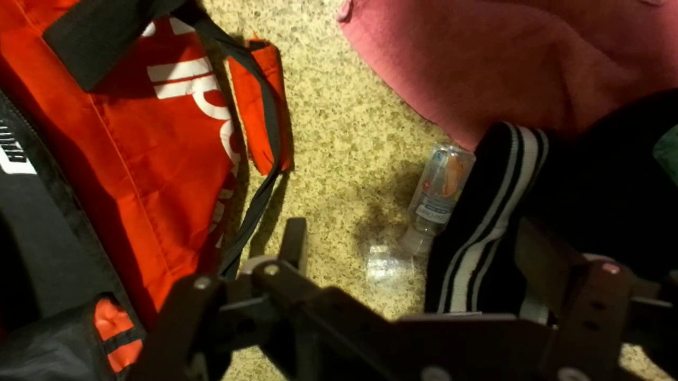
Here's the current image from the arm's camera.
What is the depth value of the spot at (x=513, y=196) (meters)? Estimated at 0.296 m.
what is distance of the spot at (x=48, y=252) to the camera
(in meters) That's 0.405 m.
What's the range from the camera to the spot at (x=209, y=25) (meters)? I'd estimate 0.265 m.
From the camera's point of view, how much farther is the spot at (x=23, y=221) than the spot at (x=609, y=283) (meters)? Close to 0.287 m.
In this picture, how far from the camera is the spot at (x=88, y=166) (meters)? About 0.231 m from the camera.
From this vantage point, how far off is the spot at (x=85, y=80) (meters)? Close to 0.223 m.
